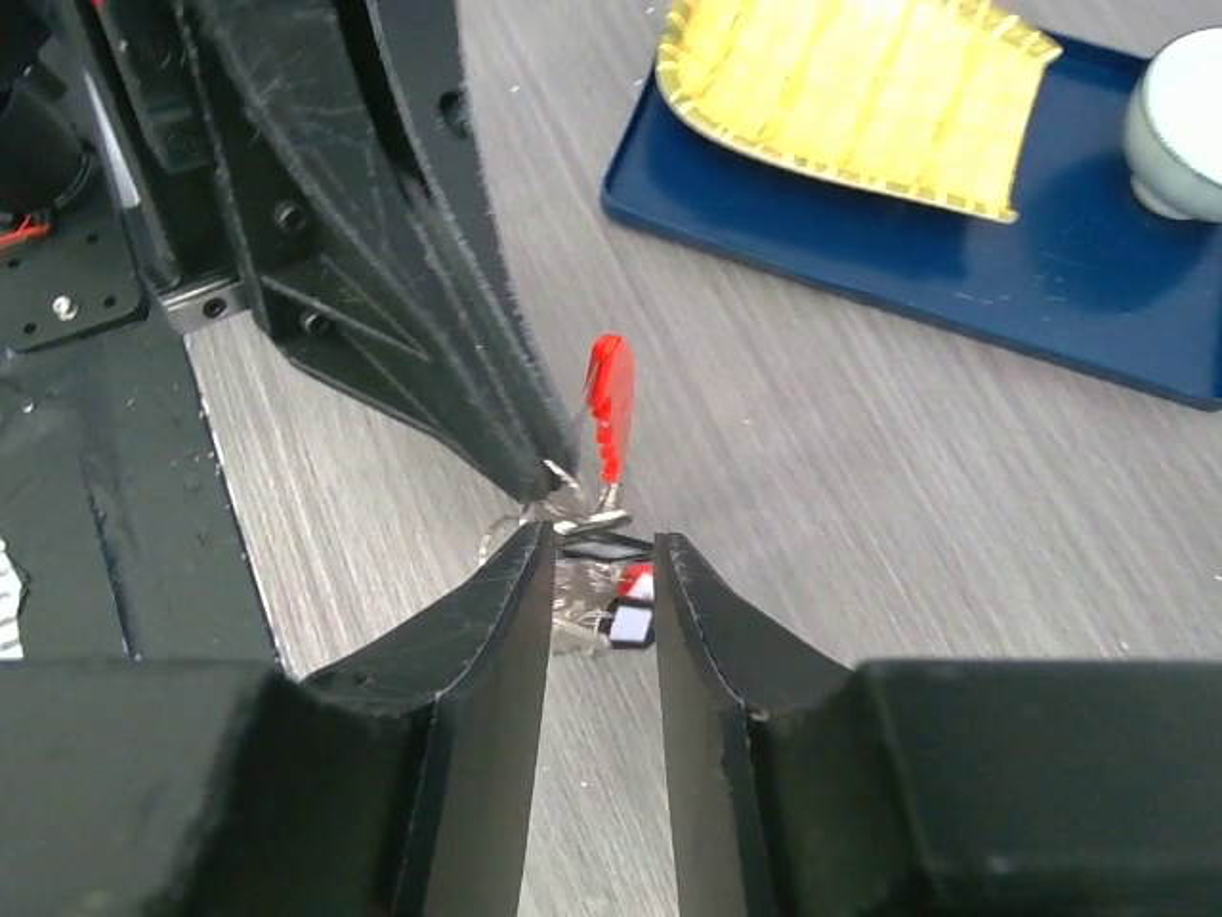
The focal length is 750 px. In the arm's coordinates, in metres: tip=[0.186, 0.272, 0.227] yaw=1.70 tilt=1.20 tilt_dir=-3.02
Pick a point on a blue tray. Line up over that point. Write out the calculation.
Blue tray: at (1100, 287)
Where the gripper would land: (590, 641)
Gap right in the image ≈ 0.279 m
Gap up in the image ≈ 0.193 m
Image right, in the arm's axes = (cos(yaw), sin(yaw)) = (cos(1.70), sin(1.70)) = (-0.129, 0.992)
Image up, in the arm's axes = (-sin(yaw), cos(yaw)) = (-0.992, -0.129)
Move = gap right × image right + gap up × image up = 0.279 × (-0.129, 0.992) + 0.193 × (-0.992, -0.129) = (-0.227, 0.252) m
New position = tip + move = (0.186, 0.272) + (-0.227, 0.252) = (-0.041, 0.524) m
Length of the move = √((-0.227)² + 0.252²) = 0.339 m
Already lined up (within 0.02 m)? 0.339 ≥ 0.02, so no
